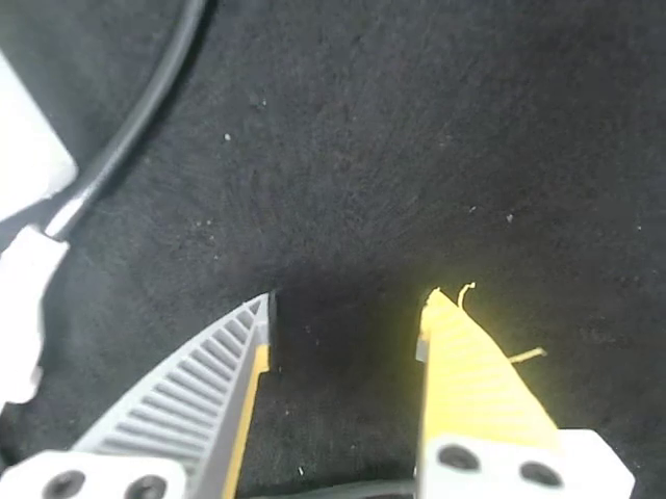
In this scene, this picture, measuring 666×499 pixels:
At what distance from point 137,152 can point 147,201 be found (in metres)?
0.011

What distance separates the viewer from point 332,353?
126 mm

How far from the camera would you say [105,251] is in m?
0.111

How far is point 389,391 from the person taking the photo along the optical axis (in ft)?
0.431

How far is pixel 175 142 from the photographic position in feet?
0.347

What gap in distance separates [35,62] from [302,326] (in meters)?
0.084

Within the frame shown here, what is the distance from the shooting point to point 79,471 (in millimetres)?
70

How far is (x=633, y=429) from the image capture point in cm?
14.5

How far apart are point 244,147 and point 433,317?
0.059 meters

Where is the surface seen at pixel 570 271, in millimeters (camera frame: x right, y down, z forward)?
(67, 8, 128)

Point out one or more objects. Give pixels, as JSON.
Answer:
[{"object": "glossy black round cable", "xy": [130, 130]}]

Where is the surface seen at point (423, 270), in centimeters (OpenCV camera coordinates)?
(2.6, 0.7, 12.2)

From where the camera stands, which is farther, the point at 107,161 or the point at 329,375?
the point at 329,375

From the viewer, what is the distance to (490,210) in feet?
0.393

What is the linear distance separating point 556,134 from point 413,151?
0.036m

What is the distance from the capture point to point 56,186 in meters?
0.101
